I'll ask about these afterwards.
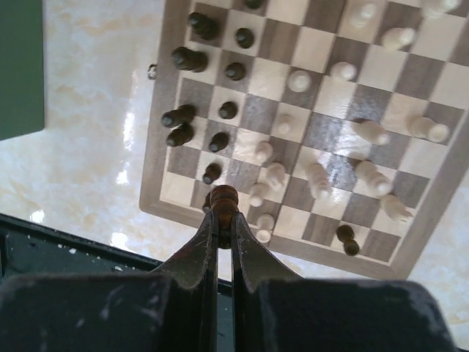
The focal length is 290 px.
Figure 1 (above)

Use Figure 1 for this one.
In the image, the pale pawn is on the right.
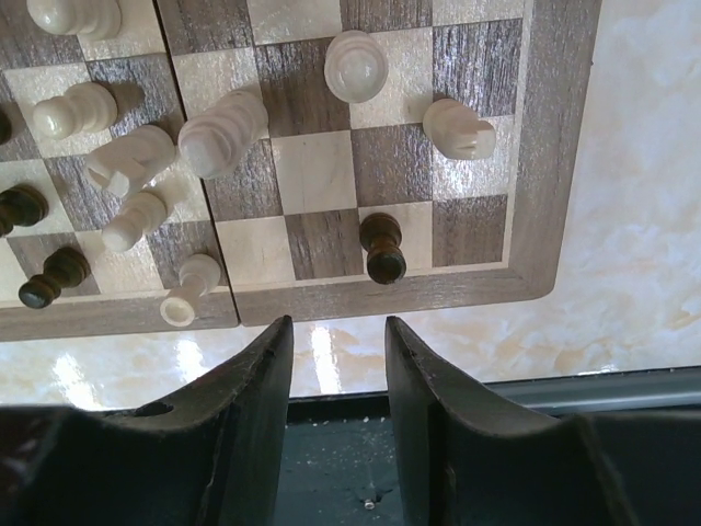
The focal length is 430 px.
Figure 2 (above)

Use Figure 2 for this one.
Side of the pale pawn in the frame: left.
